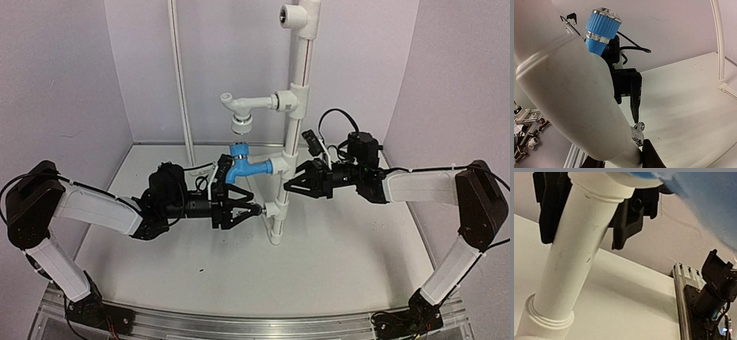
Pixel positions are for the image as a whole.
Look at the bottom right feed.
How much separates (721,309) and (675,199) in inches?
11.40

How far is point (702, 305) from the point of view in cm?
52.2

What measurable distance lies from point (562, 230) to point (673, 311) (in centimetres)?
46.0

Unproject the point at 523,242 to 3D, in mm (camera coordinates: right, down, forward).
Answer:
(-227, -29, 537)

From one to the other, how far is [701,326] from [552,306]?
1.390 feet

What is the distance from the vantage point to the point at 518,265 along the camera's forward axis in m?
0.47

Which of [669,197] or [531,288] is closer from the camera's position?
[531,288]

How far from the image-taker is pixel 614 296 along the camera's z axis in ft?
1.67

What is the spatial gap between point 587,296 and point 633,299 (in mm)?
105

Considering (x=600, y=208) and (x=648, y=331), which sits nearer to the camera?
(x=600, y=208)

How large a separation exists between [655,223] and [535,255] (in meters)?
0.32

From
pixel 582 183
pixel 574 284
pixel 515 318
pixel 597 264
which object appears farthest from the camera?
pixel 597 264

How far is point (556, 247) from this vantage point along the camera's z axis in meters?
0.13

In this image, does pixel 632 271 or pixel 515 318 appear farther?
pixel 632 271

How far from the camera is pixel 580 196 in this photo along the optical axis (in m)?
0.12

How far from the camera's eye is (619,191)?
0.11m

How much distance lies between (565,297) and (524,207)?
0.60 m

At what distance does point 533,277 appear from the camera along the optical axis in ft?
1.50

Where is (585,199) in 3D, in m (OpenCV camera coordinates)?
(-0.018, -0.026, 0.116)

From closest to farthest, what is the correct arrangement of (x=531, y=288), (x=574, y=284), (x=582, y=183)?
(x=582, y=183), (x=574, y=284), (x=531, y=288)

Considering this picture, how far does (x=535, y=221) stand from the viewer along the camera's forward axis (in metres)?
0.68

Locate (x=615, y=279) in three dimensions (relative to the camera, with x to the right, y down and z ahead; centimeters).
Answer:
(-2.2, 5.2, 56.4)

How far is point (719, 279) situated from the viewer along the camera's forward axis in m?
0.47
